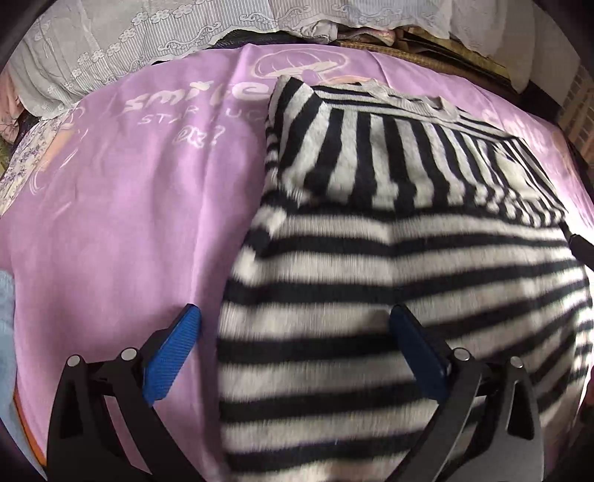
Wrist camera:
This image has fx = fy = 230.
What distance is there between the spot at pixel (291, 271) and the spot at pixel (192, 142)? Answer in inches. 6.1 inches
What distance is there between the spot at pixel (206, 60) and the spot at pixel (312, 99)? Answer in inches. 11.7 inches
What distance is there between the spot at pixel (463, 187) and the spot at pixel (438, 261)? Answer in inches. 2.4 inches
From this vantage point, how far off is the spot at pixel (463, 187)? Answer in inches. Close to 5.0 inches.
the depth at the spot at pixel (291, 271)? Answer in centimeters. Somewhere near 11.5 centimeters.
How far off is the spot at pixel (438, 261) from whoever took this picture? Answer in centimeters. I'd estimate 11.8 centimeters.
